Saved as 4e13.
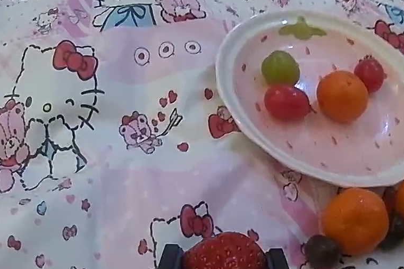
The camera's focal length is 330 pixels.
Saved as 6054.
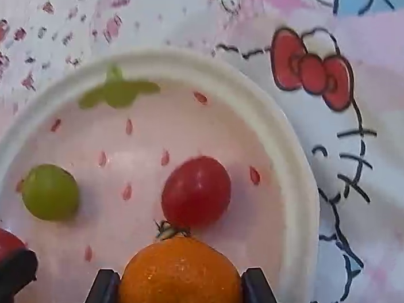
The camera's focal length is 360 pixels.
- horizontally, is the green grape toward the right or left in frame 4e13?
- Right
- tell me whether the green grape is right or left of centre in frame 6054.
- Left
